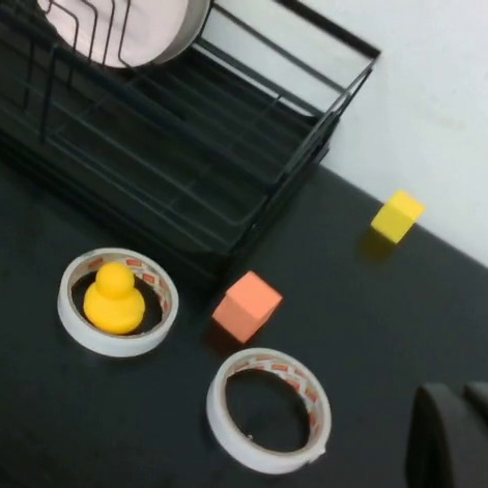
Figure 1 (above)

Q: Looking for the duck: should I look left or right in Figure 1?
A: left
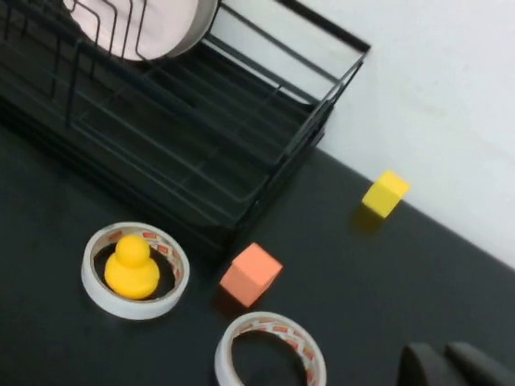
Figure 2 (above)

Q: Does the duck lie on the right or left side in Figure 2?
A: left
